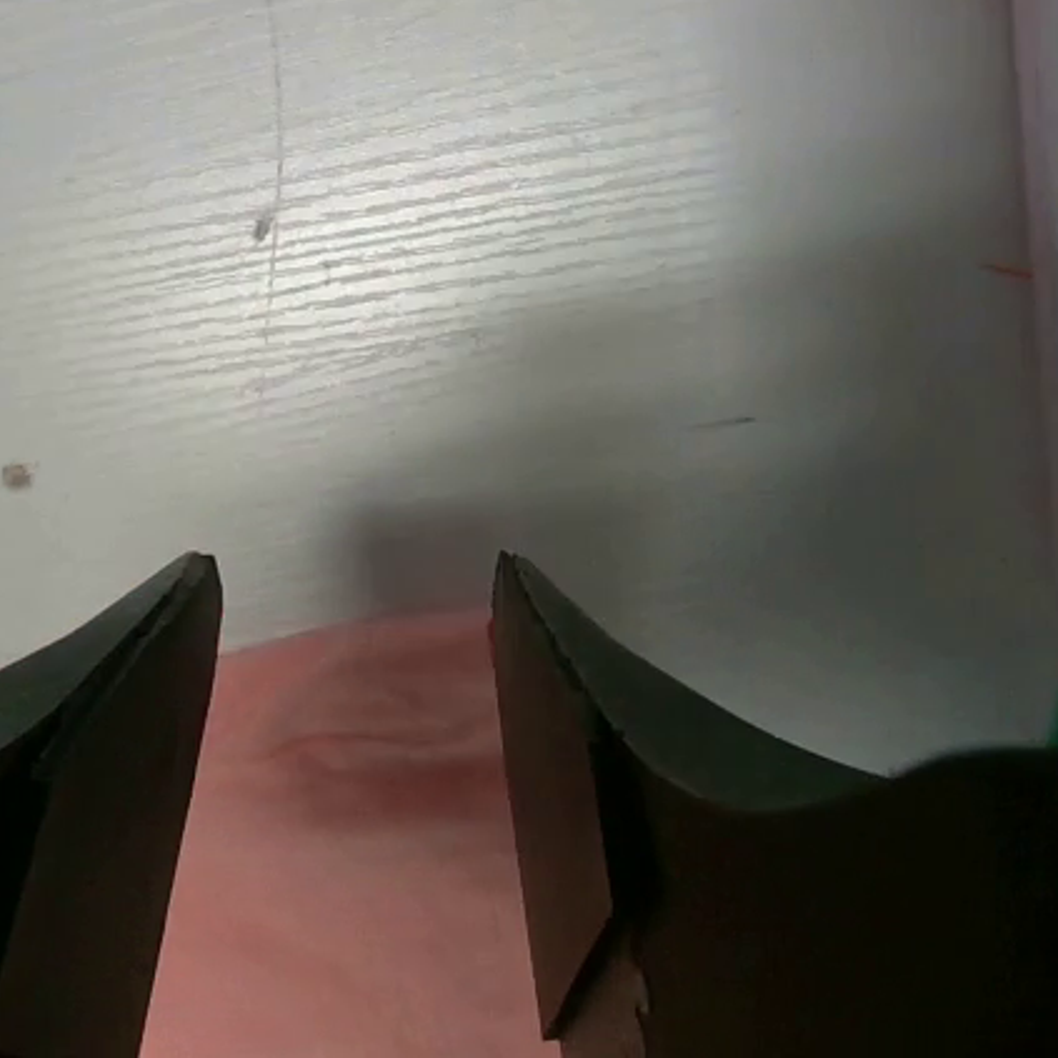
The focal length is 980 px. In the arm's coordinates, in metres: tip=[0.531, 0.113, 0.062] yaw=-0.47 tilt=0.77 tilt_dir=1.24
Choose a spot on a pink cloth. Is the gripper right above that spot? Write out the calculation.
Pink cloth: pixel (348, 906)
Spot straight below the gripper: (396, 526)
Error right in the picture: about -0.010 m
Error up in the picture: about -0.085 m
Picture right, in the arm's axes = (cos(yaw), sin(yaw)) = (cos(-0.47), sin(-0.47)) = (0.892, -0.453)
Picture up, in the arm's axes = (-sin(yaw), cos(yaw)) = (0.453, 0.892)
Move = error right * picture right + error up * picture up = -0.010 * (0.892, -0.453) + (-0.085) * (0.453, 0.892) = (-0.047, -0.071) m
Target = tip + move = (0.531, 0.113) + (-0.047, -0.071) = (0.484, 0.042) m
Length of the move = sqrt((-0.047)^2 + (-0.071)^2) = 0.085 m
Lined up (within 0.02 m)? 0.085 >= 0.02, so no
